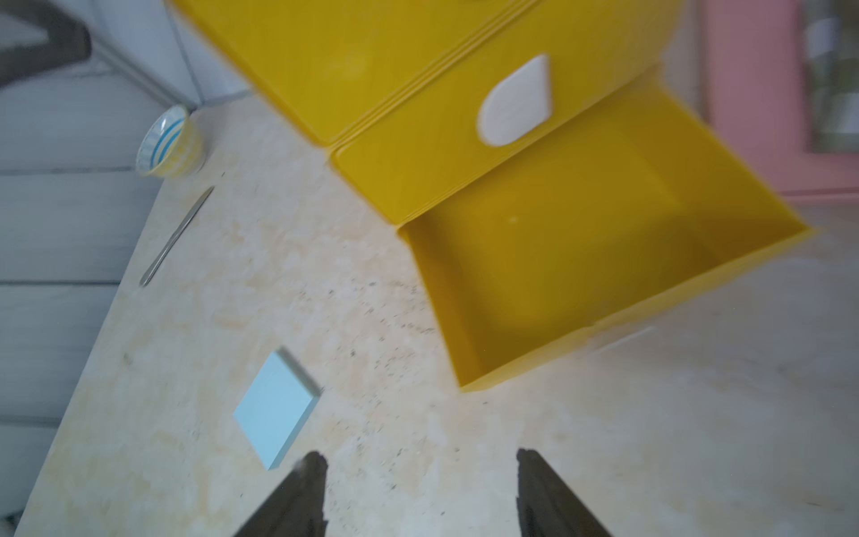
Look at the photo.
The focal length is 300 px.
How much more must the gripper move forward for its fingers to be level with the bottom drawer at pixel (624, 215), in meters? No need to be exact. 0.16 meters
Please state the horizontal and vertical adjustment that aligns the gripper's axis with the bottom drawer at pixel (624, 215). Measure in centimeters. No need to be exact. right: 15 centimeters, up: 3 centimeters
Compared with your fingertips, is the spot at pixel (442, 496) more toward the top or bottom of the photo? bottom
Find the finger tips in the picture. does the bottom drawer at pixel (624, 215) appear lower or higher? higher
